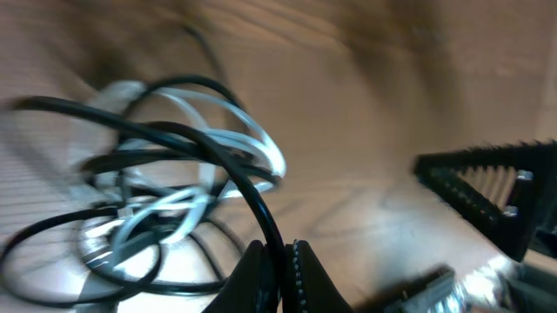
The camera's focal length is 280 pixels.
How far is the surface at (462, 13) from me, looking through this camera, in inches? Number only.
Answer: 17.9
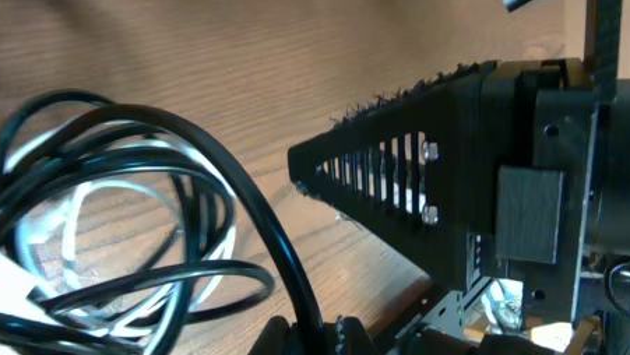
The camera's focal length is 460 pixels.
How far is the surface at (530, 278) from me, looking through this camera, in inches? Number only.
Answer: 4.9
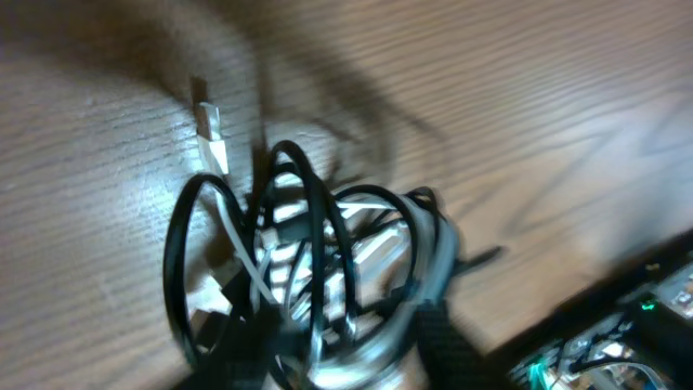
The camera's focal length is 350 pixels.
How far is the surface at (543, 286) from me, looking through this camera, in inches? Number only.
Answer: 12.7
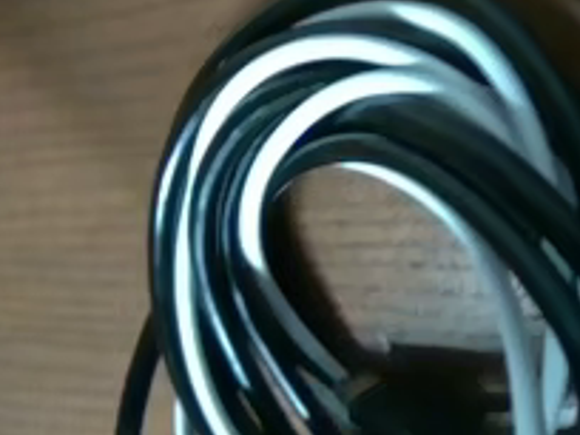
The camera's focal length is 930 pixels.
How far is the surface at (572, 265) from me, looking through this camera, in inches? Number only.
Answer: 4.3
